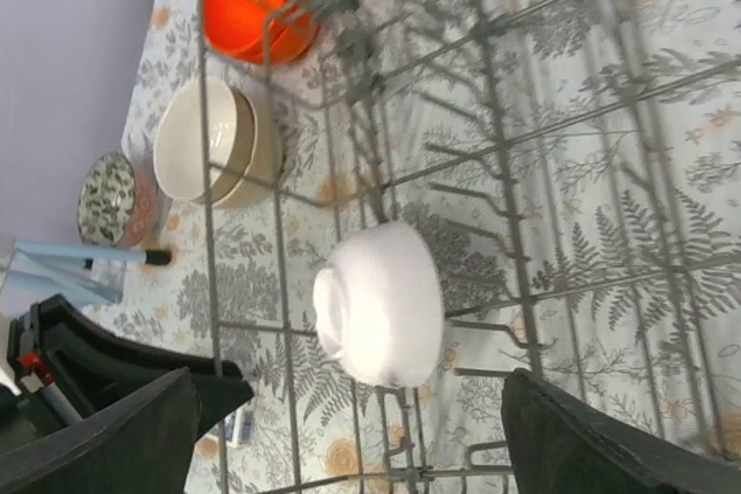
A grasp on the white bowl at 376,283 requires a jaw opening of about 8 centimetres.
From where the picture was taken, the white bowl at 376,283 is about 34 centimetres away.
